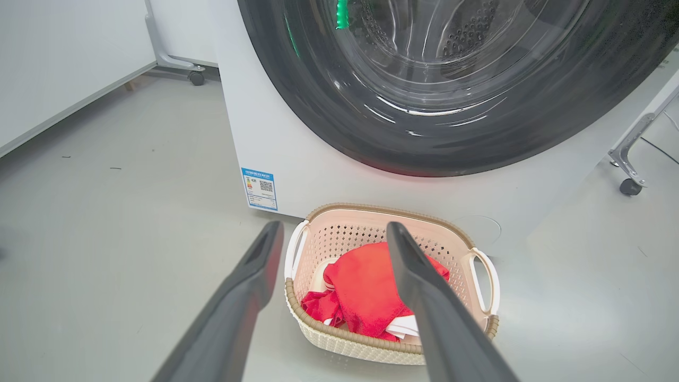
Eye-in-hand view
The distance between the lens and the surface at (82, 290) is 425 mm.
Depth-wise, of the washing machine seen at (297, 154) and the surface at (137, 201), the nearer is the washing machine seen at (297, 154).
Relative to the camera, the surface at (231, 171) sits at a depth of 677 mm.
